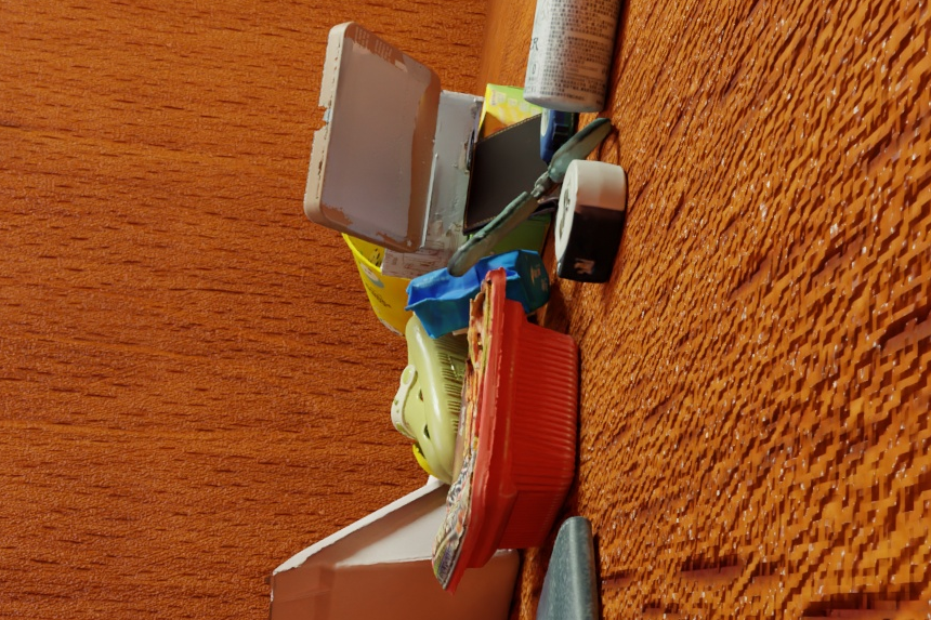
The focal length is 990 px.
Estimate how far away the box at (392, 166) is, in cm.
94.3
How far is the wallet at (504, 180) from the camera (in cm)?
88.2
